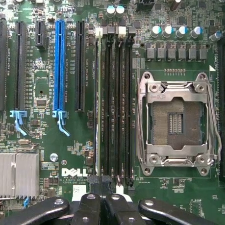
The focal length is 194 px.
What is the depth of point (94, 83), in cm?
19.9
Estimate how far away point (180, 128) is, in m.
0.193
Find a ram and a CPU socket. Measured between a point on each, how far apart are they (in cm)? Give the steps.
Ram: at (99, 102), depth: about 19.6 cm
CPU socket: at (177, 123), depth: about 19.4 cm
Offset in the image plane: about 8.1 cm
Depth offset = 19.6 - 19.4 = 0.2 cm
Straight-line distance = sqrt(offset in the image plane^2 + depth offset^2) = sqrt(8.1^2 + 0.2^2) = 8.1 cm
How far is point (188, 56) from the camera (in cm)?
19.4
